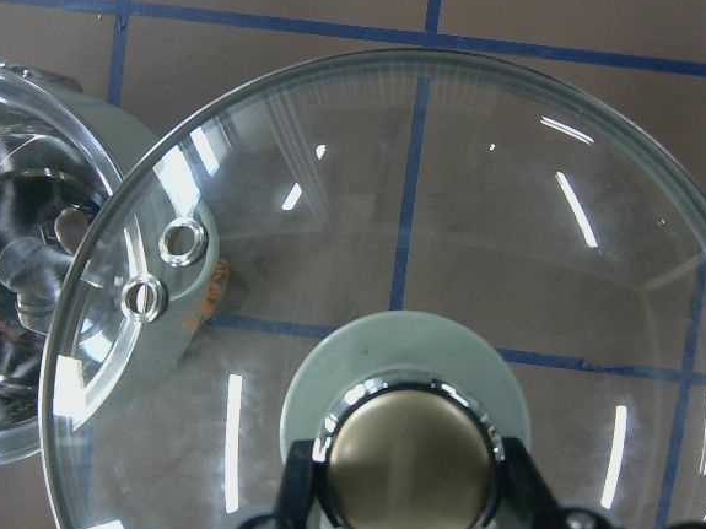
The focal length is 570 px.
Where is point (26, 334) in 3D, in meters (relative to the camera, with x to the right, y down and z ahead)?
(-0.238, 0.051, 0.419)

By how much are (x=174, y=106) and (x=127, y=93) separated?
40 mm

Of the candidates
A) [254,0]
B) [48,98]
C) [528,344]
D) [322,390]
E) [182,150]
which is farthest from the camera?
[528,344]

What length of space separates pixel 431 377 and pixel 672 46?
0.406 m

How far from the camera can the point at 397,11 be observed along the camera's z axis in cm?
43.3

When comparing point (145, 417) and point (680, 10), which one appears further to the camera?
point (680, 10)

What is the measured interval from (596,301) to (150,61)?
0.383m

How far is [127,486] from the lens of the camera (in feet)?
0.701

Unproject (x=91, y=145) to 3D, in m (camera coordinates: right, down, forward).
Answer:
(-0.147, -0.067, 0.321)

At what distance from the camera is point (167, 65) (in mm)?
446

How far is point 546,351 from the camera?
46.4 cm

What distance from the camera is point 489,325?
0.423m

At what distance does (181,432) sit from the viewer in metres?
0.237

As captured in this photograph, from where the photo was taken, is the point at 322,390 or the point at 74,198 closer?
the point at 322,390

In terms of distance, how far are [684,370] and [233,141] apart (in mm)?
353

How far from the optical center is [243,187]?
0.736 feet

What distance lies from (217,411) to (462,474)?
0.474 feet

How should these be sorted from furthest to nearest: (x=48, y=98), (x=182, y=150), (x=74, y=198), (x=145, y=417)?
(x=74, y=198) → (x=48, y=98) → (x=145, y=417) → (x=182, y=150)

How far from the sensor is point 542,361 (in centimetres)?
46.7

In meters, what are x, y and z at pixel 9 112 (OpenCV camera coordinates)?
(-0.218, -0.097, 0.362)

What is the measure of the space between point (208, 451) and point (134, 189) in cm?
11.4

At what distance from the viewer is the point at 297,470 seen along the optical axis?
13.7 cm

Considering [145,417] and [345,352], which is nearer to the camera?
[345,352]
